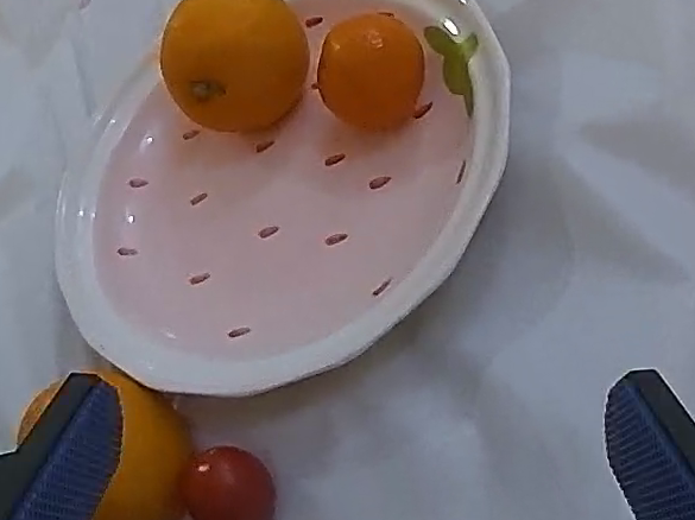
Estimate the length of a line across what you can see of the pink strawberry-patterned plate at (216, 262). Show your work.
Physical size ≈ 19.1 cm
Edge pixels: (80, 327), (493, 35)
Size in the image = √((493 − 80)² + (327 − 35)²) = 506 px
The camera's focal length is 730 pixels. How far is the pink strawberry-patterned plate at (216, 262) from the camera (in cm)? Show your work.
Distance = focal length × physical size / size in the image = 730 × 19.1 / 506 = 27.6 cm
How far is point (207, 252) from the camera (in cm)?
29.5
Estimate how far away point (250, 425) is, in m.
0.244
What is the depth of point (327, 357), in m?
0.220
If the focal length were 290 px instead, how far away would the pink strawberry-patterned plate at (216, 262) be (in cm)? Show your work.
Distance = focal length × physical size / size in the image = 290 × 19.1 / 506 = 10.9 cm
